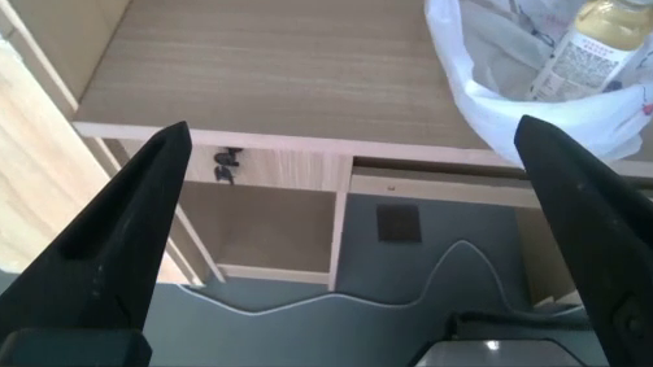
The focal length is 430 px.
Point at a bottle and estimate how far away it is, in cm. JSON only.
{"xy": [616, 21], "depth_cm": 34.4}
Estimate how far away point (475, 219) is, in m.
1.11
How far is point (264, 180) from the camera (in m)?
0.54
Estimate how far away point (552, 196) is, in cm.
11.0
